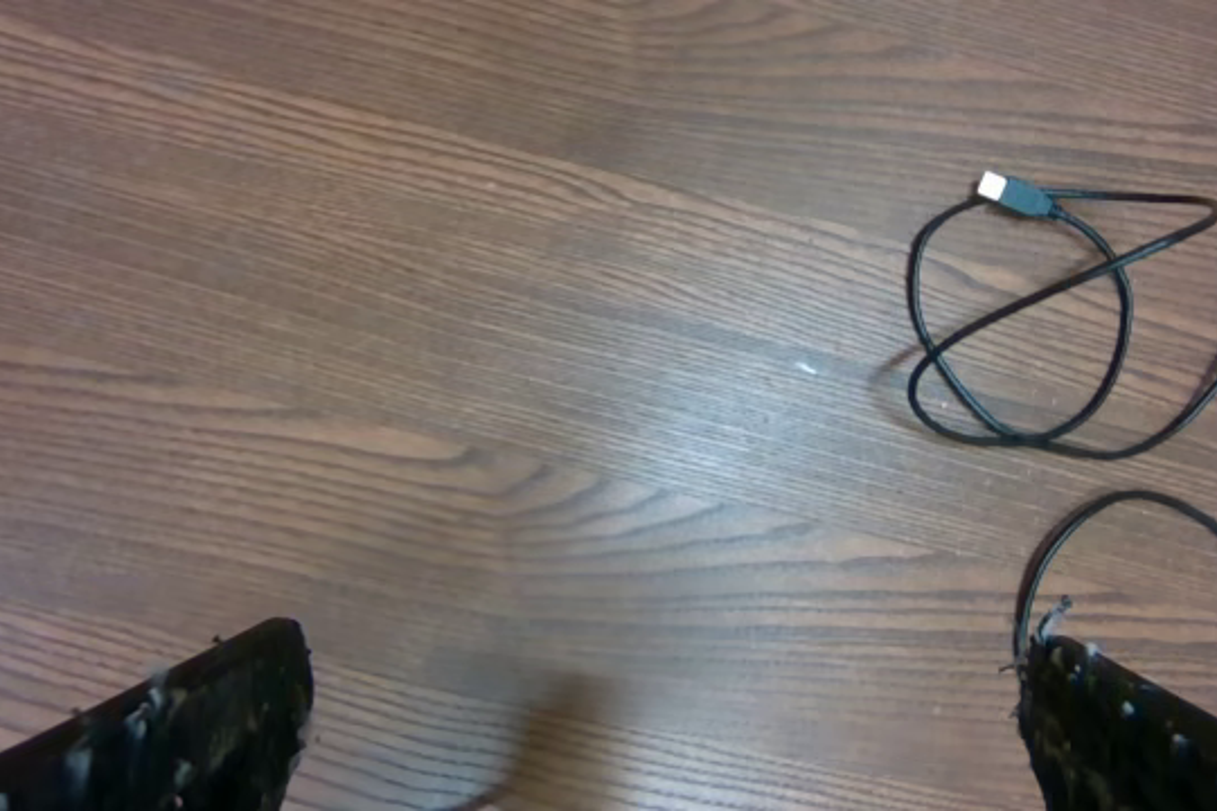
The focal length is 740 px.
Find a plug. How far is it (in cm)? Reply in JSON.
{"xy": [1017, 194], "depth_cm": 40.4}
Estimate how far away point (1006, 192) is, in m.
0.40
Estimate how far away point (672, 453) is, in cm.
38.5
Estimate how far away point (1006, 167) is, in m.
0.42
